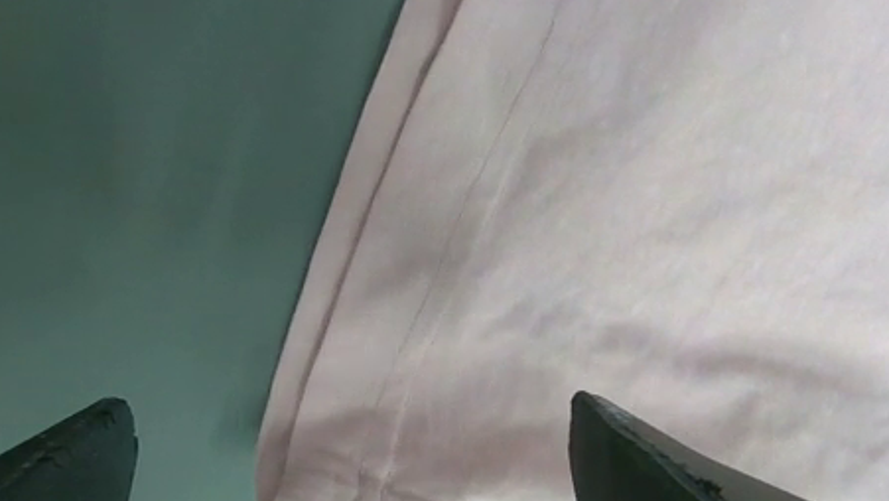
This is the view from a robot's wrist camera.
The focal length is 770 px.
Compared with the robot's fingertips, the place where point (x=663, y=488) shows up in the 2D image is lower.
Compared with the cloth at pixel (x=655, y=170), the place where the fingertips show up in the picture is lower.
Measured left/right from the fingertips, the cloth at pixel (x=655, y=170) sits 69 mm right.
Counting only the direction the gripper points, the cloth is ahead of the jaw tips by 56 mm.
